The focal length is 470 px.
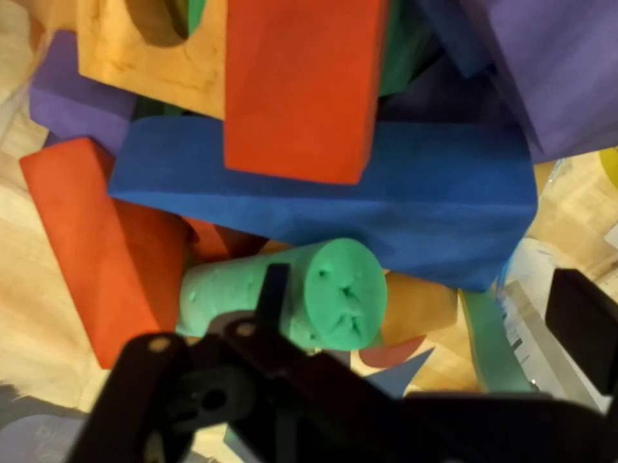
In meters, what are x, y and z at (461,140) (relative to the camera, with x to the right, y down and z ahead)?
(0.054, -0.032, 0.165)

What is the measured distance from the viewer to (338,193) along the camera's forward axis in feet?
0.520

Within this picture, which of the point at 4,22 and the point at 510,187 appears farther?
the point at 4,22

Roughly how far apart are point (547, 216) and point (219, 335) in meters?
0.310

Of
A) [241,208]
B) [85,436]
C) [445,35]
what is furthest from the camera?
[241,208]

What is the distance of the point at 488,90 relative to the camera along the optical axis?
168mm

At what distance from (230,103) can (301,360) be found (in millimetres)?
68

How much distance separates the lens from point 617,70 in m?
0.131

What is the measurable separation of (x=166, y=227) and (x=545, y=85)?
173 millimetres

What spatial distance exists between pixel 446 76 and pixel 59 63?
0.505 ft

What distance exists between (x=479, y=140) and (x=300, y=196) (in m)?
0.066

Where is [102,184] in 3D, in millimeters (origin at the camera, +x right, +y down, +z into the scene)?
(-85, -20, 200)

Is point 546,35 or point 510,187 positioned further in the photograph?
point 510,187

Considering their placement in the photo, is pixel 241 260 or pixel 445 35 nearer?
pixel 445 35

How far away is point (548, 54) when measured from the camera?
0.123 meters

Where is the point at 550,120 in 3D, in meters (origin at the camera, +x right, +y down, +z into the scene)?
(0.075, -0.035, 0.143)

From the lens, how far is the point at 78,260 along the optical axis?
0.209m

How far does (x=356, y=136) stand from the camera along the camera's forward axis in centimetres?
12.0

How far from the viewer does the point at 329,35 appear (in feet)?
0.372

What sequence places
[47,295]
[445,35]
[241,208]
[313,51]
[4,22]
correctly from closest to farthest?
1. [313,51]
2. [445,35]
3. [241,208]
4. [4,22]
5. [47,295]

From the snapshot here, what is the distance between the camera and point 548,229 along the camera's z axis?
1.164ft

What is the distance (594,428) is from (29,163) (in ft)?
0.710

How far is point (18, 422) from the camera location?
0.213m
